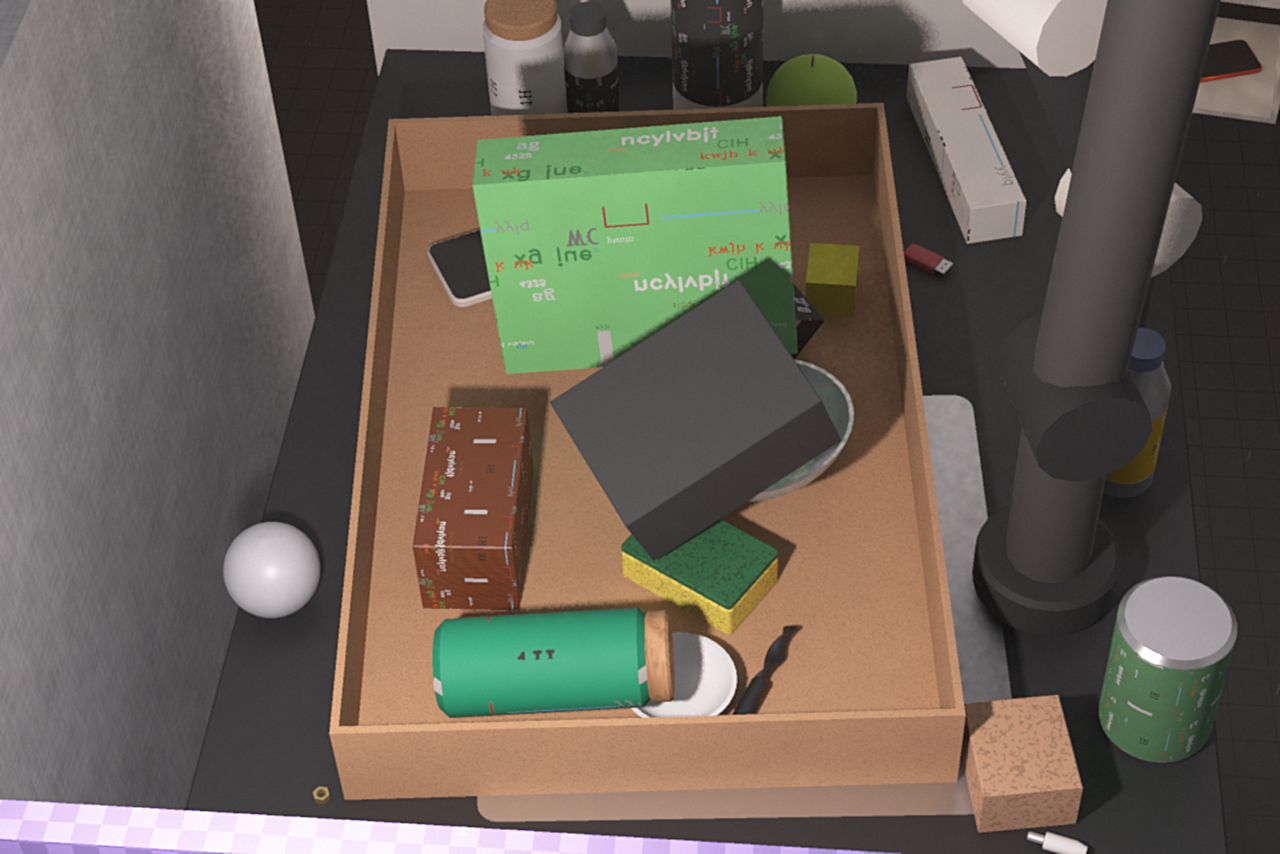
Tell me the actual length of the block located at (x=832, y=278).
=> 0.2 ft.
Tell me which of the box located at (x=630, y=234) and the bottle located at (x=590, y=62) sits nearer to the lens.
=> Should be the box.
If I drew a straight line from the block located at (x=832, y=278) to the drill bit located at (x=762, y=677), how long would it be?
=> They're about 1.2 ft apart.
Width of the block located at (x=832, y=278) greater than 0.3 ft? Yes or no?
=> No
